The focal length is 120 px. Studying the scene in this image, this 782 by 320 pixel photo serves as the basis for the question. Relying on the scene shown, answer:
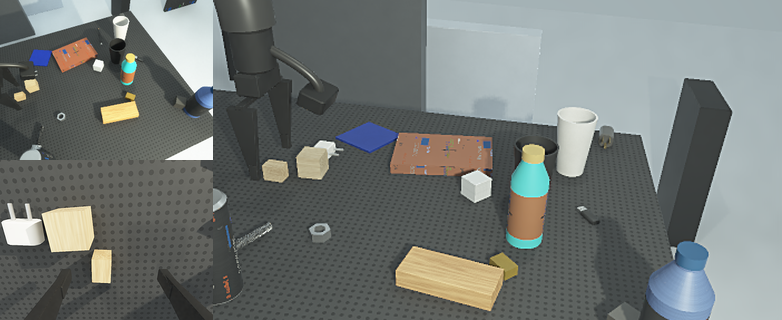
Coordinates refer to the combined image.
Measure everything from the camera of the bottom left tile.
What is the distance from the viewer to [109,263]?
5.39 inches

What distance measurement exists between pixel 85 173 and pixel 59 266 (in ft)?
0.400

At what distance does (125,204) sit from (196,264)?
4.79 inches

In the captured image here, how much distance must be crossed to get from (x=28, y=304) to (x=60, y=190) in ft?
0.601

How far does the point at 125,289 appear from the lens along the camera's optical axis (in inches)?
7.12

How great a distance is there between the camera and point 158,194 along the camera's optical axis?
0.134 meters

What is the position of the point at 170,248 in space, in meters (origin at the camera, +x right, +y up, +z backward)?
(0.080, -0.011, -0.156)

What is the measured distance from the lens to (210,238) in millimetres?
149

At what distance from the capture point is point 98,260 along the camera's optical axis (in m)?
0.136

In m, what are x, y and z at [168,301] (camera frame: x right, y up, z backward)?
(0.093, -0.092, -0.186)

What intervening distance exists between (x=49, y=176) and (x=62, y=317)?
0.209m

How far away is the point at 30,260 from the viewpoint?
17.0 cm

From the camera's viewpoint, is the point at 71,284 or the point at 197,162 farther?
the point at 71,284

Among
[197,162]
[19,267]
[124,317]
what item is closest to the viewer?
[197,162]

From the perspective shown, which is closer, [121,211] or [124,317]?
[121,211]

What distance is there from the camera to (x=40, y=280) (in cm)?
18.1

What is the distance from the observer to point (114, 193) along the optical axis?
13.5 cm

